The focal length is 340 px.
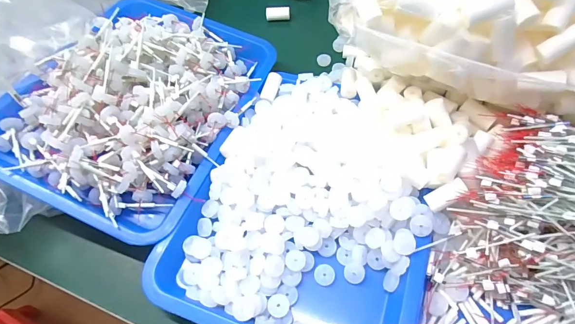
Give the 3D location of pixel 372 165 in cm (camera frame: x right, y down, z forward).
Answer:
(9.3, 0.4, 37.5)

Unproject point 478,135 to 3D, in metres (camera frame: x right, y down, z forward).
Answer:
(0.212, -0.030, 0.379)

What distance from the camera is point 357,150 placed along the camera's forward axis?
1.283 feet

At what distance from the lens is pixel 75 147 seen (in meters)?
0.38

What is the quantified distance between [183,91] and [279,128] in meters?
0.12

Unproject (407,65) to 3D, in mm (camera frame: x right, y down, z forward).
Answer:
(132, -107, 376)

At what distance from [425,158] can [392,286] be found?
5.35 inches

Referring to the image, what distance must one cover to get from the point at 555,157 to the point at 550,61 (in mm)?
93

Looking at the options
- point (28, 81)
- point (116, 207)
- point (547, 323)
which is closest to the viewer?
point (547, 323)

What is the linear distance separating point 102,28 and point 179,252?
0.961ft

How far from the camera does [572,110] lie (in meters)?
0.35

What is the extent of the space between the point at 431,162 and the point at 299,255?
0.17m

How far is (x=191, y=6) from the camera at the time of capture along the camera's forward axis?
61.5 cm

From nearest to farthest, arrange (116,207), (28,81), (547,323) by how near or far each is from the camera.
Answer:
(547,323)
(116,207)
(28,81)

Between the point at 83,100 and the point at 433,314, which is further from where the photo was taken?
the point at 83,100

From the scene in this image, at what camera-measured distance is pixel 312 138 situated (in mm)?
410

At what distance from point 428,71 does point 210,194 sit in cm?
27.8

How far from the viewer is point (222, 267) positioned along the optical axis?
35.4cm

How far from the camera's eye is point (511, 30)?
0.31 metres

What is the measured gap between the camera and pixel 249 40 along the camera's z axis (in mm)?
501

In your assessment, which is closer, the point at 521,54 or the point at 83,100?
the point at 521,54

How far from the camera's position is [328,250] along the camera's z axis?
1.207ft

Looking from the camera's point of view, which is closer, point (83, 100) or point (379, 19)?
point (379, 19)
